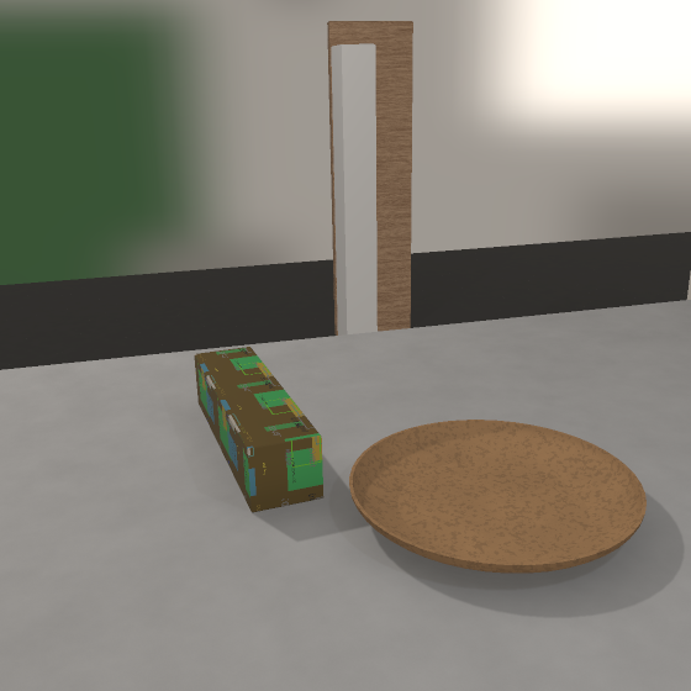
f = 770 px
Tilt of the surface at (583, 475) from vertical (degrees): 69°
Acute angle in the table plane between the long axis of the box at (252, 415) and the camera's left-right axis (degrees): 70°
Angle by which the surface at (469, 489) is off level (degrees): 0°
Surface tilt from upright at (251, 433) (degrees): 90°
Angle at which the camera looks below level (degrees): 19°
